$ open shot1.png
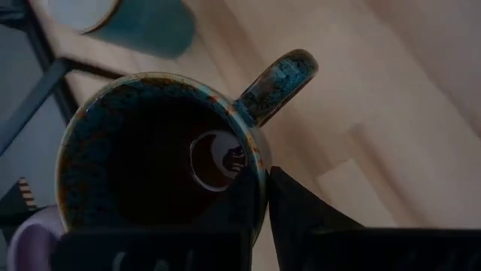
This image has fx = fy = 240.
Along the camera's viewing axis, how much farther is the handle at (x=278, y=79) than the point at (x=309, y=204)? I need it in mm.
30 millimeters
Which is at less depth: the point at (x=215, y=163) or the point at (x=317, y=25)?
the point at (x=215, y=163)
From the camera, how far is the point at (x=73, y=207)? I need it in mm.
117 millimeters
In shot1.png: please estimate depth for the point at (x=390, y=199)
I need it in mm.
226 millimeters
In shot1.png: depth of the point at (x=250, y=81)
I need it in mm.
277 millimeters
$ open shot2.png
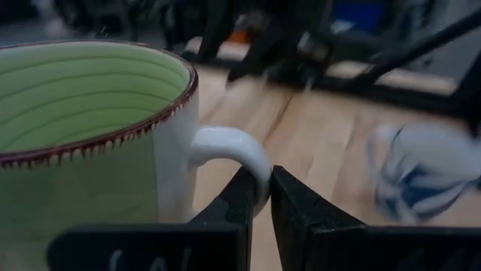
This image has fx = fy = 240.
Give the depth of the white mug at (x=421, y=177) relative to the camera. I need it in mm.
249 millimeters
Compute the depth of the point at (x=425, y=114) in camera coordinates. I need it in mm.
505 millimeters
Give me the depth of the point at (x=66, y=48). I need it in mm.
106 millimeters
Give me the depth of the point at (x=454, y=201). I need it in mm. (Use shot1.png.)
208 millimeters
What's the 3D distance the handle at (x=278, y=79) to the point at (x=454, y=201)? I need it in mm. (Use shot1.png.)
215 millimeters
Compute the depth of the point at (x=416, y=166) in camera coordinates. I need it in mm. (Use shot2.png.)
250 millimeters
